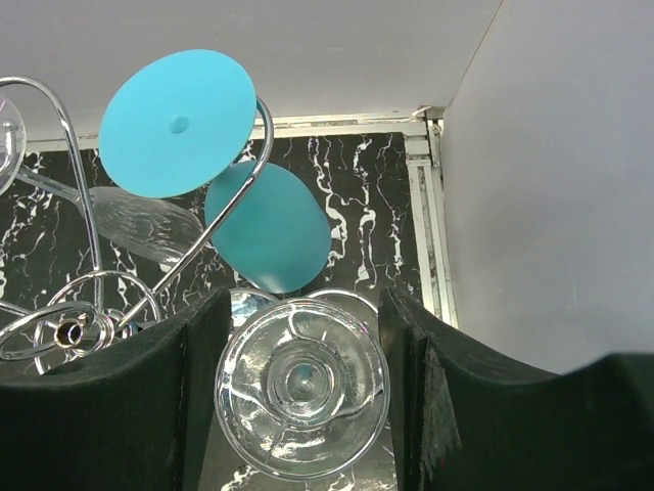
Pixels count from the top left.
If you read the image row by row starting at the top edge, which of the blue cup at (273,239) or the blue disc at (178,123) comes up first?
A) the blue disc
B) the blue cup
Answer:
A
If y grows downward from the top of the photo, does the blue cup at (273,239) have a smaller y than the blue disc at (178,123)?
A) yes
B) no
Answer:
B
